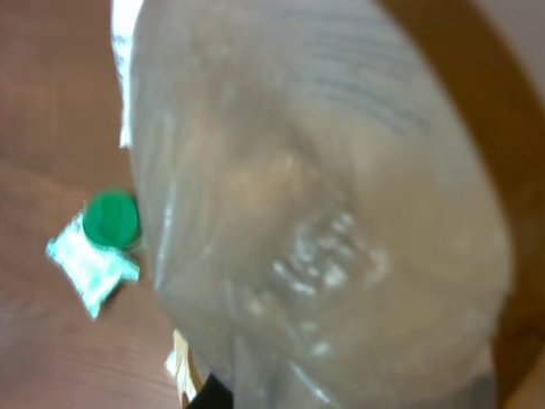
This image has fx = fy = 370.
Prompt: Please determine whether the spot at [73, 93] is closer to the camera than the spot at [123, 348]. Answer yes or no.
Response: No

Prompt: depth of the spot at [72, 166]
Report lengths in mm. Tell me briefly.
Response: In camera coordinates, the spot at [72, 166] has a depth of 523mm.

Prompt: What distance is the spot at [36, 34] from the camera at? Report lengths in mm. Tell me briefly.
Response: The depth of the spot at [36, 34] is 579mm.

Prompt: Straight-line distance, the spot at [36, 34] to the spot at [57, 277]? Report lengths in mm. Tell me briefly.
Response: The spot at [57, 277] lies at a distance from the spot at [36, 34] of about 382mm.

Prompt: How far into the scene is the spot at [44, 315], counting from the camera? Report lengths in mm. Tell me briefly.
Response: The camera is separated from the spot at [44, 315] by 491mm.

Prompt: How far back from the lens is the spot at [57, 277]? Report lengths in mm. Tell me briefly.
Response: The spot at [57, 277] sits 497mm from the camera.

